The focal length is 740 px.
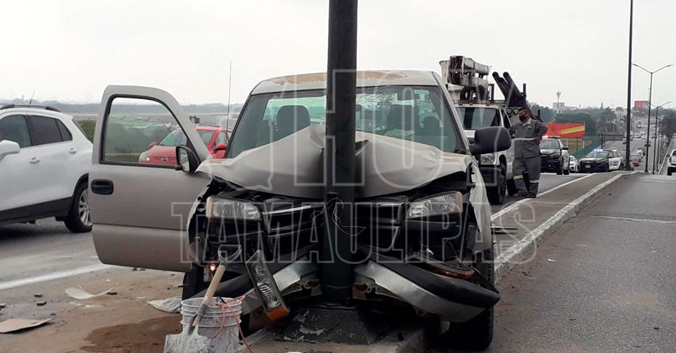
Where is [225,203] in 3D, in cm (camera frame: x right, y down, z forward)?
(-70, 17, 458)

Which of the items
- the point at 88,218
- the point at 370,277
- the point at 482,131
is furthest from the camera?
the point at 88,218

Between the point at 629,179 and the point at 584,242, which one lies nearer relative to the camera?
the point at 584,242

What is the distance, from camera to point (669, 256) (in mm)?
9427

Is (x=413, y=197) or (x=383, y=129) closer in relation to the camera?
(x=413, y=197)

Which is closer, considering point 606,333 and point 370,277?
point 370,277

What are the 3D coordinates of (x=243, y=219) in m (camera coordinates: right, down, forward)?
(-0.58, 0.26, 4.51)

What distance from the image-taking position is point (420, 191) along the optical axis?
183 inches

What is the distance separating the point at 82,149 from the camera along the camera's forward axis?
11.1 m

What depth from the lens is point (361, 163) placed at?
15.5ft

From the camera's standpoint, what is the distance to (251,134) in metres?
5.96

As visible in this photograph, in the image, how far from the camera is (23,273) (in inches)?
305

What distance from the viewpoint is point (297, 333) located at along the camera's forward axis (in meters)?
4.74

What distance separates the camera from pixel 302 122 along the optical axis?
5.91 metres

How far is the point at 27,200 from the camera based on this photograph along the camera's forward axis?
10041mm

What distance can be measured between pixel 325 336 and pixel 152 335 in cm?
145

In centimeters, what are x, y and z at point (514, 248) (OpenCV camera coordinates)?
(210, 86, 879)

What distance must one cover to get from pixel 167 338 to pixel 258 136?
2233 millimetres

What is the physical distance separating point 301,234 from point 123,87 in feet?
6.88

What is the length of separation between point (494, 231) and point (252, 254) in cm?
619

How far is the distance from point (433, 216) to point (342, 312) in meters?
0.87

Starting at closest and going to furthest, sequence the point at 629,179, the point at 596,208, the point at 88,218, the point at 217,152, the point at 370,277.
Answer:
the point at 370,277 < the point at 217,152 < the point at 88,218 < the point at 596,208 < the point at 629,179

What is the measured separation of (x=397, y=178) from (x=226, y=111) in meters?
2.13
